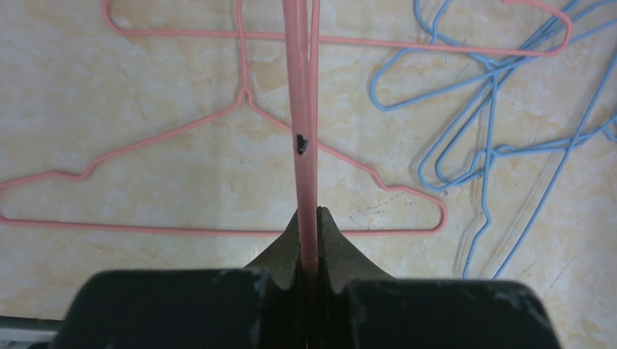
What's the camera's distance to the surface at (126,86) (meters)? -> 0.261 m or so.
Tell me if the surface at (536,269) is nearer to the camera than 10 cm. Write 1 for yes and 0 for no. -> 0
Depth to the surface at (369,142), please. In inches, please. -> Maybe 11.7 in.
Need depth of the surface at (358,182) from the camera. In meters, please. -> Around 0.298 m.
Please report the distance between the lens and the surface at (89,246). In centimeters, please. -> Roughly 26.7 cm from the viewpoint.
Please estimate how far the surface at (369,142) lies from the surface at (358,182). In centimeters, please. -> Around 3.9 cm.
